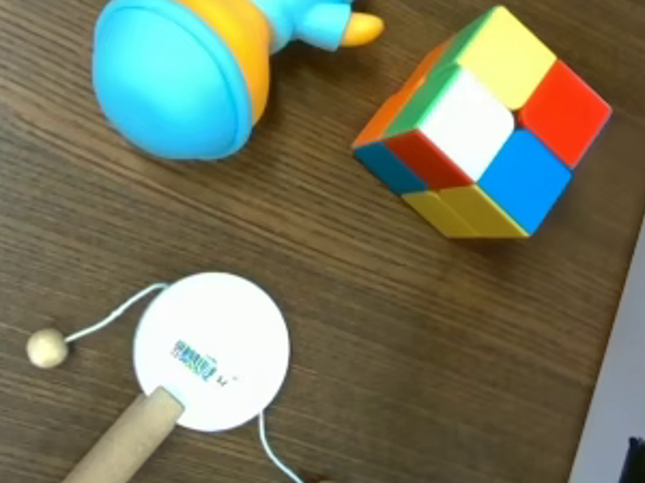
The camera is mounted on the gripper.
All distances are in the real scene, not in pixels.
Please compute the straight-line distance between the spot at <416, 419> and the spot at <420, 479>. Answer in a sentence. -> The 3D distance between the spot at <416, 419> and the spot at <420, 479> comes to 2.1 cm.
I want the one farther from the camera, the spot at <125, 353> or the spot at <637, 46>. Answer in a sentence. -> Measured from the camera, the farther of the spot at <125, 353> and the spot at <637, 46> is the spot at <637, 46>.
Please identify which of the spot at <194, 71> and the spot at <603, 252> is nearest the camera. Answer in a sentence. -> In the comparison between the spot at <194, 71> and the spot at <603, 252>, the closer to the camera is the spot at <194, 71>.
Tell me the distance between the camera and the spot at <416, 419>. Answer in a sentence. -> The picture puts the spot at <416, 419> at a depth of 25.2 cm.
